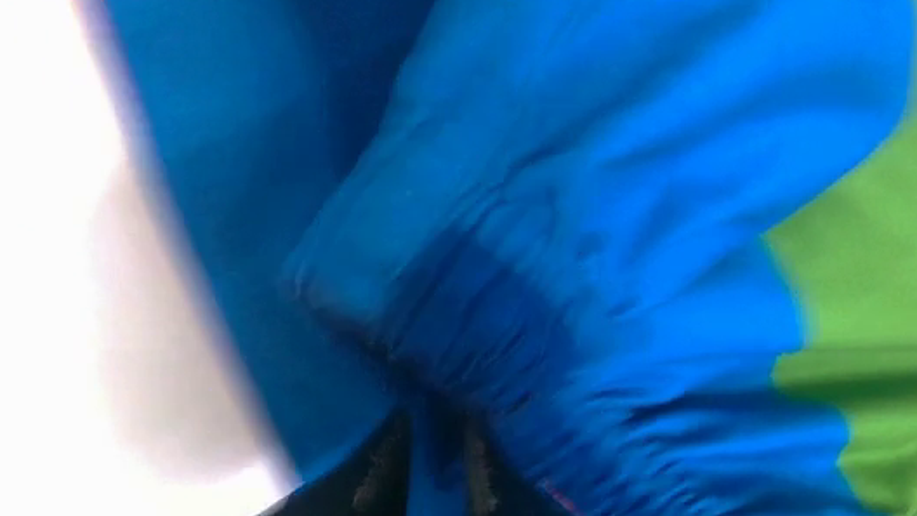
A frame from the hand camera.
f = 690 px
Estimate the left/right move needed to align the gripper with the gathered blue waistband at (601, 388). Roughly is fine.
4 cm right
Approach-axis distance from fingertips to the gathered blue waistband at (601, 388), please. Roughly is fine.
about 2 cm
